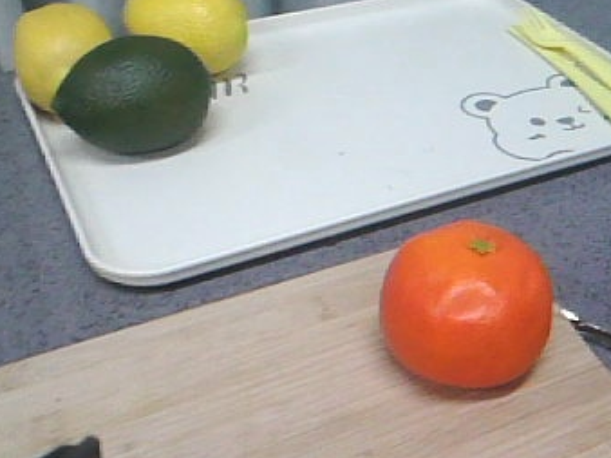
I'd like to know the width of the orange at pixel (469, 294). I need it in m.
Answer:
0.067 m
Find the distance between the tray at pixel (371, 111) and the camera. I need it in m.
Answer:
0.577 m
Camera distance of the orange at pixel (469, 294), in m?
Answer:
0.335 m
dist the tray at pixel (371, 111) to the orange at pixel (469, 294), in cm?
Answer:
27.3 cm
